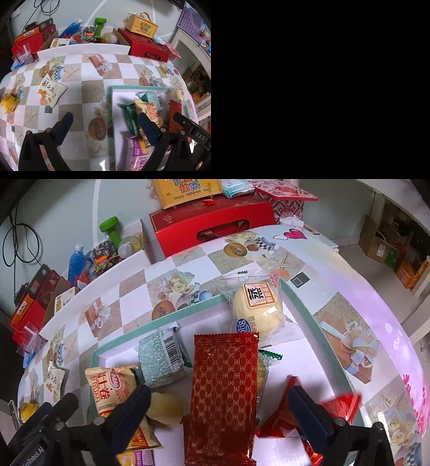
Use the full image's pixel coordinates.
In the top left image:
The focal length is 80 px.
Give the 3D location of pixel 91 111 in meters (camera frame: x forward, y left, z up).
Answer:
(0.184, 0.032, -0.050)

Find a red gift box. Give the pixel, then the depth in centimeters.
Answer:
(145, 44), 35.3 centimeters

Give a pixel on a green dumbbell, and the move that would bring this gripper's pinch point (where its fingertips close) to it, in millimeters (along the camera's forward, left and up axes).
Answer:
[99, 26], offset (276, 35, 453)

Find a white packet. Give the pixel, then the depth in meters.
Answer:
(52, 90), 0.176 meters

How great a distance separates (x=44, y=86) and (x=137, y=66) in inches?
12.56

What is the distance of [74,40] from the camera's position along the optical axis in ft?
1.219

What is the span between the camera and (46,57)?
0.257 meters

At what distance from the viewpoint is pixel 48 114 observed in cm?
16.0

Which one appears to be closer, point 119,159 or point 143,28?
point 119,159

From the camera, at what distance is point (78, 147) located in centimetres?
13.7

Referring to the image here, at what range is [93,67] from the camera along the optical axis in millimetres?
247

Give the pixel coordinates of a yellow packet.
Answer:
[9,102]

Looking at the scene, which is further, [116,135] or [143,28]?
[143,28]

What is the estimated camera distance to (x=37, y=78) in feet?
0.650

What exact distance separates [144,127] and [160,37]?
0.849 metres

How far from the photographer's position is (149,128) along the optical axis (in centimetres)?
7.3

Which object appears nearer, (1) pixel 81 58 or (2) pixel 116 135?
(2) pixel 116 135

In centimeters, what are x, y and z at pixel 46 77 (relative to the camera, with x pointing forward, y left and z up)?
(18.8, 17.2, 3.8)

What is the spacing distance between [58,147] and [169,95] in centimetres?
36.9

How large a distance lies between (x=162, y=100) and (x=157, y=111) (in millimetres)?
77

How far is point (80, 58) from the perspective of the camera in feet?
0.840

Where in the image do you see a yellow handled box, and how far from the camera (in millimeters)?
(141, 27), 378 millimeters
